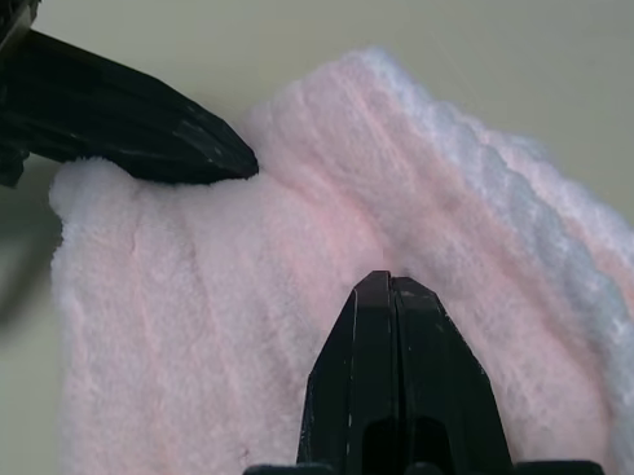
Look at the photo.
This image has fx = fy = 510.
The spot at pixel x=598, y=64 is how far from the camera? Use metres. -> 0.231 metres.
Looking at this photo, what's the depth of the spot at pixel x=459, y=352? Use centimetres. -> 9.2 centimetres.
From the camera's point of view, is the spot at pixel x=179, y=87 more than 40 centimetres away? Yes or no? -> No.
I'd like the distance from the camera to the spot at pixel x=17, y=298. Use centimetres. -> 15.6 centimetres.
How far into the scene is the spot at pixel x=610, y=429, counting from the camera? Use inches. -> 3.9 inches.
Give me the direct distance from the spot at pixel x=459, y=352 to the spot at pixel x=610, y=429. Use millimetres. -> 39 millimetres.
